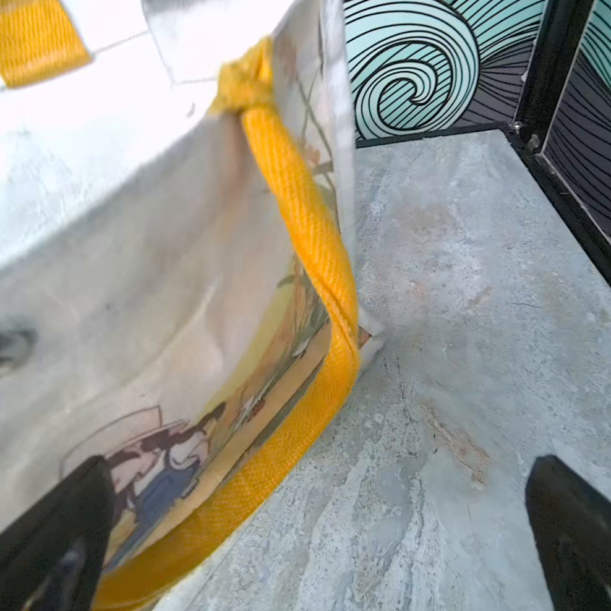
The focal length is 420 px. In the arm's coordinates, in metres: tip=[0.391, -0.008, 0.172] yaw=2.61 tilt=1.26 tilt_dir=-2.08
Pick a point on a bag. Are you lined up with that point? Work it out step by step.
Bag: at (24, 334)
Spot straight below the gripper: (330, 601)
Offset right in the picture ~ -0.057 m
Offset up in the picture ~ 0.014 m
Picture right, in the arm's axes = (cos(yaw), sin(yaw)) = (cos(2.61), sin(2.61)) = (-0.862, 0.507)
Picture up, in the arm's axes = (-sin(yaw), cos(yaw)) = (-0.507, -0.862)
Move = offset right * picture right + offset up * picture up = -0.057 * (-0.862, 0.507) + 0.014 * (-0.507, -0.862) = (0.042, -0.041) m
New position = tip + move = (0.391, -0.008) + (0.042, -0.041) = (0.433, -0.049) m
Length of the move = sqrt(0.042**2 + (-0.041)**2) = 0.059 m
Lined up (within 0.02 m)? 0.059 >= 0.02, so no
